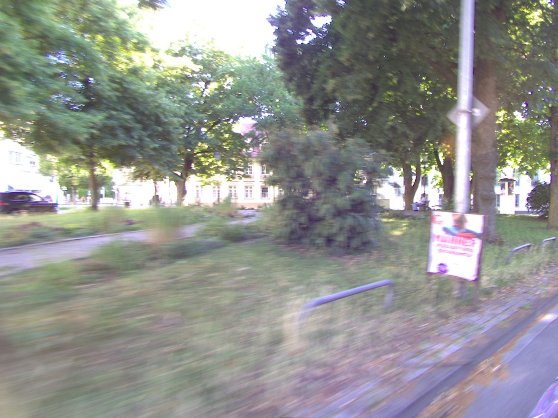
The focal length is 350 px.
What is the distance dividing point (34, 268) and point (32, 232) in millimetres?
3718

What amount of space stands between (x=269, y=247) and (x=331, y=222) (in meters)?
1.36

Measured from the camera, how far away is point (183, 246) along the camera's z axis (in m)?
5.68

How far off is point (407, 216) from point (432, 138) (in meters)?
4.58

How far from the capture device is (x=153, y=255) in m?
5.35

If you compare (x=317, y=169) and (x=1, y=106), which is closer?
(x=317, y=169)

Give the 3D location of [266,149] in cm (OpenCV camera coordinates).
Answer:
(-25, -121, 732)

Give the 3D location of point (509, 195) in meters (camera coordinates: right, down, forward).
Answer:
(25.32, -1.42, 37.21)

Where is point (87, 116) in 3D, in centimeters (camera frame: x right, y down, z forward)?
(-771, -359, 1417)

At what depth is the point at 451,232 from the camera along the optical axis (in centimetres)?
472

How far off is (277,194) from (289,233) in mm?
818

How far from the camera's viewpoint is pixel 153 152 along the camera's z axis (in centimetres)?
2031

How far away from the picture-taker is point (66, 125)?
1261 cm

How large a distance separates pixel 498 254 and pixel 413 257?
2.65 meters

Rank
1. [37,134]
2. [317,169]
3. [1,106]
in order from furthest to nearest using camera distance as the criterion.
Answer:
[37,134], [1,106], [317,169]

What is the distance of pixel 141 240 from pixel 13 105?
6.98m

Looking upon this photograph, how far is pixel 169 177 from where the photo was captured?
2829cm

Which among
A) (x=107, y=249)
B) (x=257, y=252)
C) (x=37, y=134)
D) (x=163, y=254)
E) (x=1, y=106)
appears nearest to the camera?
(x=107, y=249)

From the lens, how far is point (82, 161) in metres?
18.1

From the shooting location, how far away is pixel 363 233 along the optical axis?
22.9 ft

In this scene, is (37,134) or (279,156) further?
(37,134)

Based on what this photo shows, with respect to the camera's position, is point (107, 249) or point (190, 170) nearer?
point (107, 249)

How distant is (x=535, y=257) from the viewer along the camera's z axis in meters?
7.79
